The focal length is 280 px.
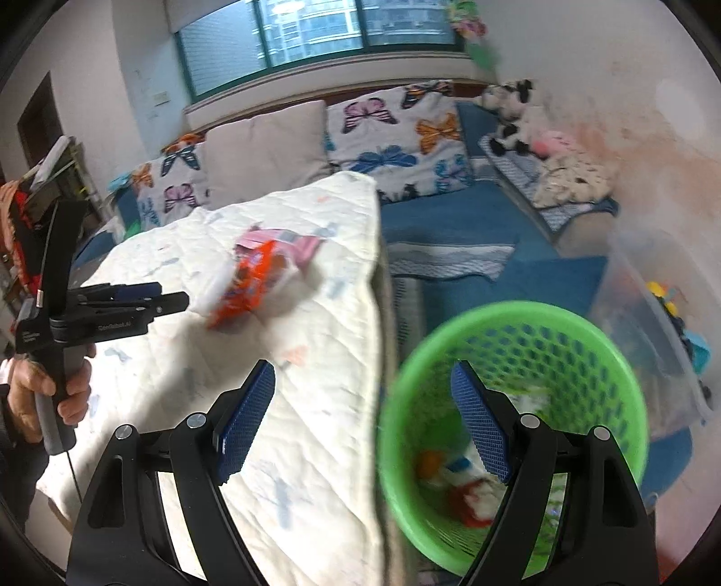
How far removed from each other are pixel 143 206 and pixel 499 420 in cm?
161.2

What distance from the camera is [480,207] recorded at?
949 millimetres

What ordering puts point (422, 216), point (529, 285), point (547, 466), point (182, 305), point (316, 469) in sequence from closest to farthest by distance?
point (547, 466) → point (316, 469) → point (182, 305) → point (529, 285) → point (422, 216)

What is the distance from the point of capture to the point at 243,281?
0.989ft

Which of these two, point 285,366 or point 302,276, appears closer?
point 285,366

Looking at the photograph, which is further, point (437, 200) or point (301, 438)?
point (437, 200)

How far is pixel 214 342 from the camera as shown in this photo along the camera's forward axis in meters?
0.284

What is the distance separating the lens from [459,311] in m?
0.632

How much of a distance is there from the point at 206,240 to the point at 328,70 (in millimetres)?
1583

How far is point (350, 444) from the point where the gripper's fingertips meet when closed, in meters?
0.105

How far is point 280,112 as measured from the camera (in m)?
0.924

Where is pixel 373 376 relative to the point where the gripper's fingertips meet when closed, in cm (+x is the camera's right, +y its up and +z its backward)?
(0.9, -3.8, -10.5)

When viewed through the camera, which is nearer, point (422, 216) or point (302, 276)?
point (302, 276)

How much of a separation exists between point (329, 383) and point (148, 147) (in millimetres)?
1804

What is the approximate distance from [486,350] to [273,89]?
193.1 centimetres

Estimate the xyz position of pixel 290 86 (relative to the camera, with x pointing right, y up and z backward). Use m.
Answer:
(-0.469, 1.332, -1.405)

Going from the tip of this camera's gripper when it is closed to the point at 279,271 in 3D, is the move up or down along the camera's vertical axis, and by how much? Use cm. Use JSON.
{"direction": "up", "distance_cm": 5.7}

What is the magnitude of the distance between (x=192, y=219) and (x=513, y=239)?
0.906 metres

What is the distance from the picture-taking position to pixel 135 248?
524 mm

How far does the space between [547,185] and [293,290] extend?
804mm

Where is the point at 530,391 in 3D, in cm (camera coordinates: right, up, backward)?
(18.9, -11.3, -25.7)

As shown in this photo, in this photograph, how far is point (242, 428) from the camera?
7.7cm

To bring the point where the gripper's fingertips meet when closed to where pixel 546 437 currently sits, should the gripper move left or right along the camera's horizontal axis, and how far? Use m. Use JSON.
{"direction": "right", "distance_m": 0.054}

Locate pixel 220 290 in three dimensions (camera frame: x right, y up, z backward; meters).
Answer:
(-0.174, 0.001, -0.309)

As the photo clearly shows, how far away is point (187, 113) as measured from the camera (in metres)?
1.432

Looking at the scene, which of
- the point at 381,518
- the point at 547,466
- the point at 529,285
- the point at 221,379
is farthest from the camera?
the point at 529,285

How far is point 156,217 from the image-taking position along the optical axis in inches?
42.18
